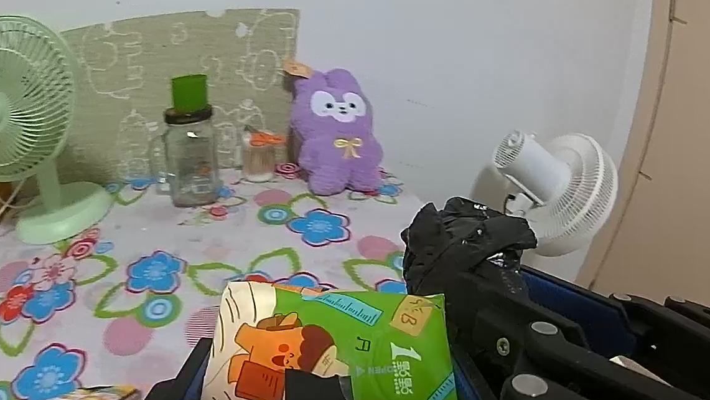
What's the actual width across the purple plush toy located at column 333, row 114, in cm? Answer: 11.3 centimeters
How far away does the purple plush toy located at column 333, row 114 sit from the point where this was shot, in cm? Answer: 57.2 centimeters
